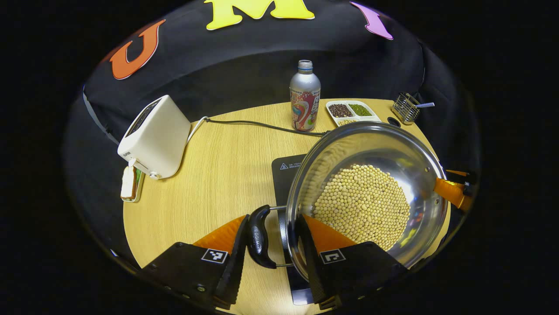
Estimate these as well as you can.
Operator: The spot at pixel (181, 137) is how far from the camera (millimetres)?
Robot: ~99 millimetres
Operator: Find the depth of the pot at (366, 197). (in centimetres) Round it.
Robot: ~6 centimetres
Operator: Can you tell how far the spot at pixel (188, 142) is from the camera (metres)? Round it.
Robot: ~0.11 metres
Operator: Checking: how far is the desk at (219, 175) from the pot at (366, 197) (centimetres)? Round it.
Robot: ~9 centimetres
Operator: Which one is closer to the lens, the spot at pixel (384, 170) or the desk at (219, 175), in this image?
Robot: the spot at pixel (384, 170)
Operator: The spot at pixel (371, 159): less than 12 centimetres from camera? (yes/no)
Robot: yes
